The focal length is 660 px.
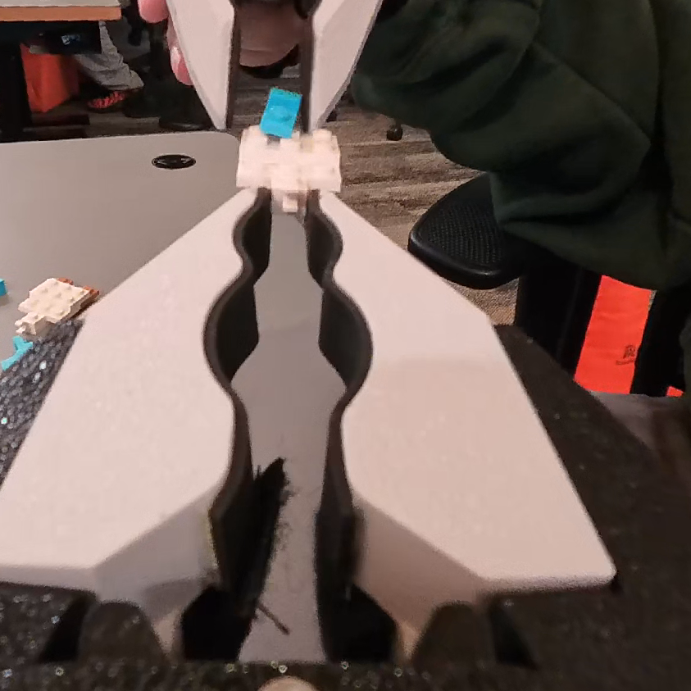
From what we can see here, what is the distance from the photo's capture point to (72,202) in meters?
0.429

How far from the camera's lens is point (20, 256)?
0.360m

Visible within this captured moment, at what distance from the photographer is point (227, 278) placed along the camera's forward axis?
103 millimetres

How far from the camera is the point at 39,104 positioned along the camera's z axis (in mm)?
2731

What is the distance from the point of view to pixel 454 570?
0.069 meters

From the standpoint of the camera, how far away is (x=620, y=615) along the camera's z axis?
2.65 inches

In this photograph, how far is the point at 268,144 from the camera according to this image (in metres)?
0.152

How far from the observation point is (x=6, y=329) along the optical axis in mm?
302
